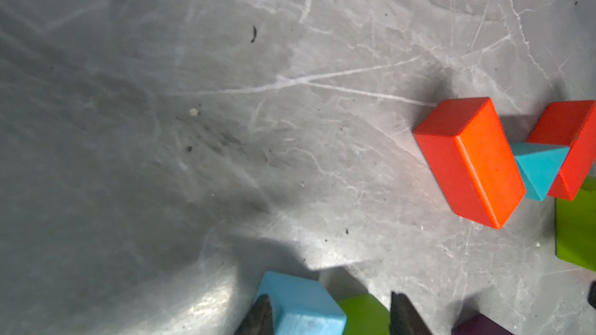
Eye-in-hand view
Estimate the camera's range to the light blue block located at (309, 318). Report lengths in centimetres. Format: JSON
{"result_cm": 9.8}
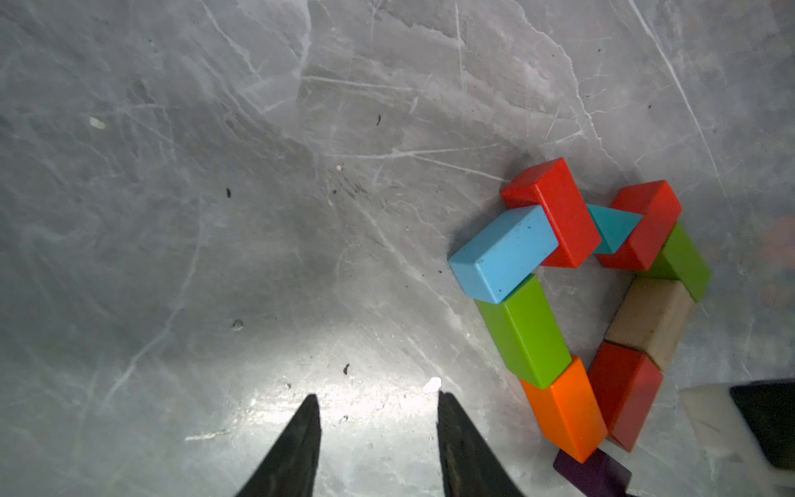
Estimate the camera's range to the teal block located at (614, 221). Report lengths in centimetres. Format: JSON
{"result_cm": 18.6}
